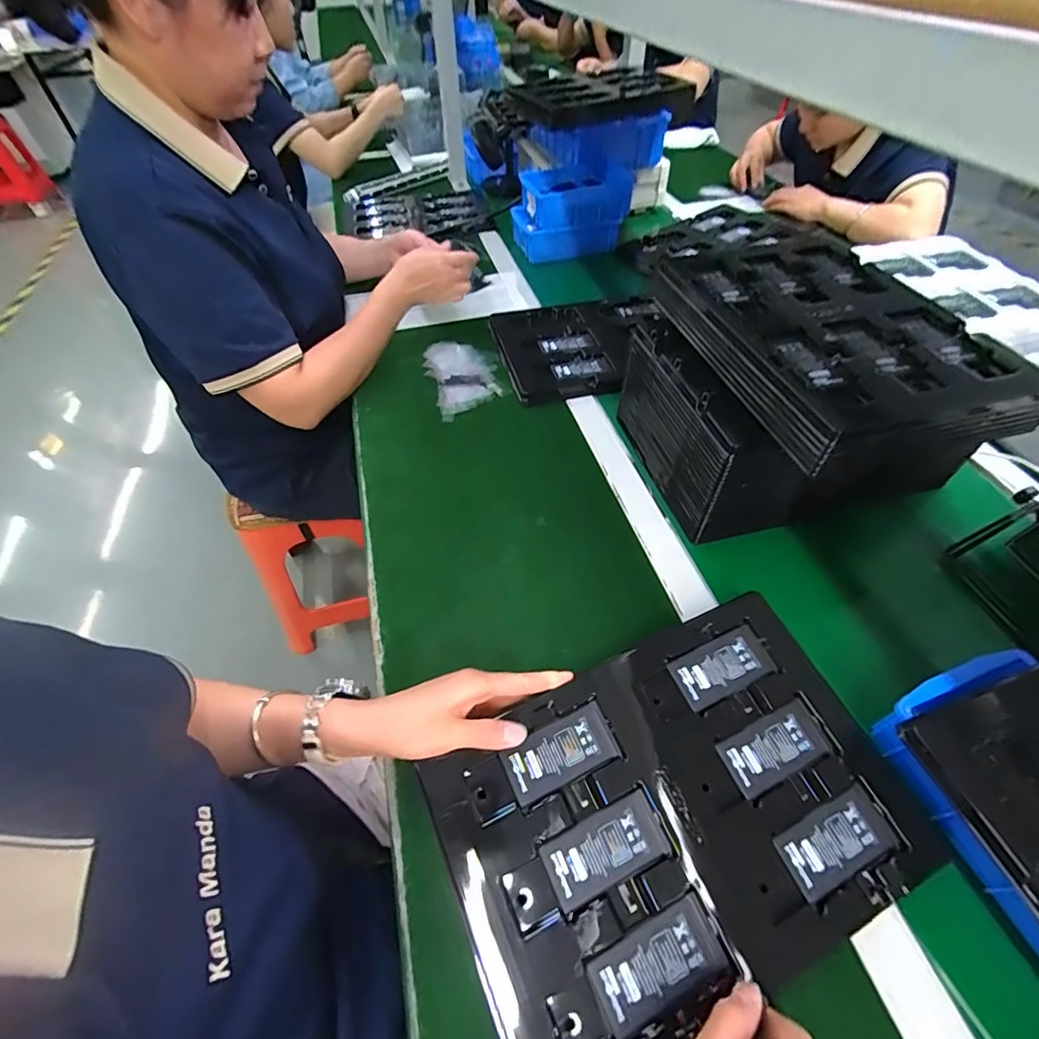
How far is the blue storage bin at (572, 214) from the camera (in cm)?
102.6
